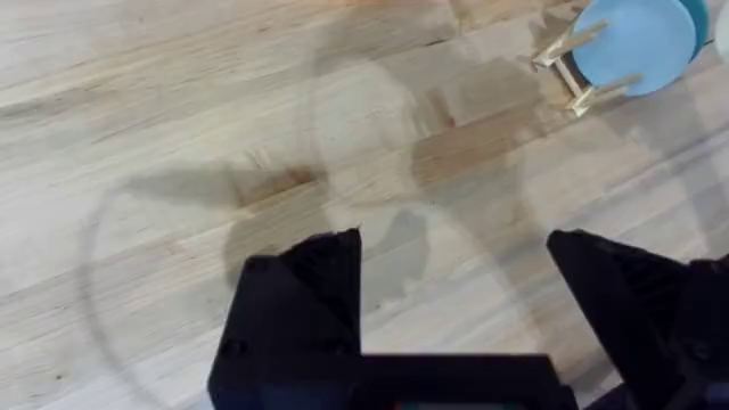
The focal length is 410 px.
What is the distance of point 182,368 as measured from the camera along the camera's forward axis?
1.169ft

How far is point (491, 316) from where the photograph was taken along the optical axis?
449 mm

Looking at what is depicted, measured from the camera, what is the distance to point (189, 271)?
36.0 cm

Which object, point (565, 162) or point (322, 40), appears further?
point (565, 162)

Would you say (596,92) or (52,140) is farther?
(596,92)

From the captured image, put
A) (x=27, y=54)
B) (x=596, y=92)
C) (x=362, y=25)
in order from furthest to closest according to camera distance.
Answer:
(x=596, y=92) > (x=362, y=25) > (x=27, y=54)

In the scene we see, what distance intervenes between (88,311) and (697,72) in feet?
2.46

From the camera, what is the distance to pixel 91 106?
341 millimetres

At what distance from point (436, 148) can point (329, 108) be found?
11.9 cm

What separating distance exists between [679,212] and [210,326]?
1.895 feet

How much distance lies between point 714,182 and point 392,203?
1.522 feet

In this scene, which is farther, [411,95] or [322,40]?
[411,95]

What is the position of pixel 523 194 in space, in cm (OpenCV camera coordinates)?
(18.1, -1.7, 46.4)

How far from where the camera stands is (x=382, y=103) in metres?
0.42

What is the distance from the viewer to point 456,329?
1.429 ft

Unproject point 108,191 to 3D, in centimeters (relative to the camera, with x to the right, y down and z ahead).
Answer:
(-20.9, -1.4, 34.3)

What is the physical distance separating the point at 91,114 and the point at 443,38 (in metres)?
0.34

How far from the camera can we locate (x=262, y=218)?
1.243 feet

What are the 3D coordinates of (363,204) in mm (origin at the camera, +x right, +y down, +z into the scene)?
(3, -5, 409)

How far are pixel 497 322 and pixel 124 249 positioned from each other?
371 mm

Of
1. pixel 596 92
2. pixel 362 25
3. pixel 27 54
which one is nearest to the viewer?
pixel 27 54

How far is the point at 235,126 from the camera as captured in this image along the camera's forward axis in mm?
374

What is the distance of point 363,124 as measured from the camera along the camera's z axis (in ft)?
1.35
